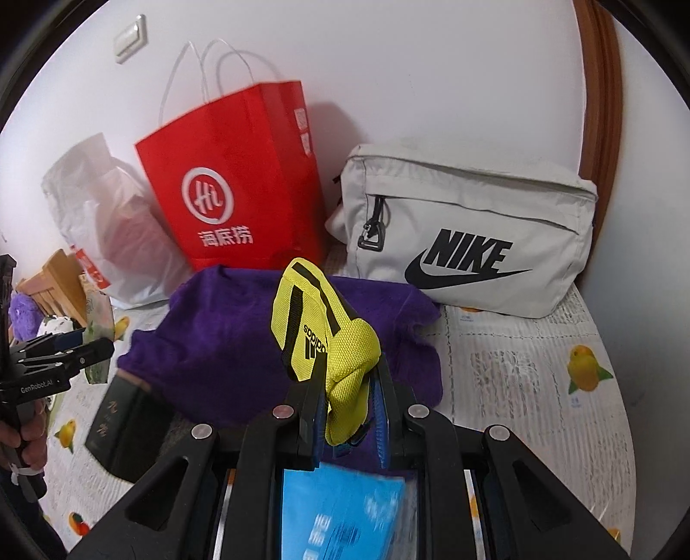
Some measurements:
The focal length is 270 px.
closer one (the purple towel located at 224,344, the fruit-print table cover located at 538,388): The fruit-print table cover.
the blue tissue pack located at 340,517 depth estimate: 12.3 centimeters.
further back: point 142,262 or point 370,183: Point 142,262.
greater camera distance (point 453,135, the grey Nike bag located at 465,233): Point 453,135.
point 453,135 distance from the blue tissue pack located at 340,517: 46.0 centimeters.
